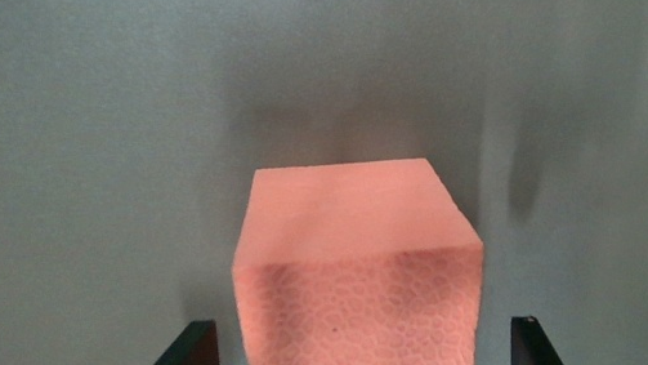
What depth would a depth sensor at the camera report for the orange block? Give it in inches. No need to be exact. Spell it out. five inches
For the hand to aim right at the orange block, up or down according to its camera? up
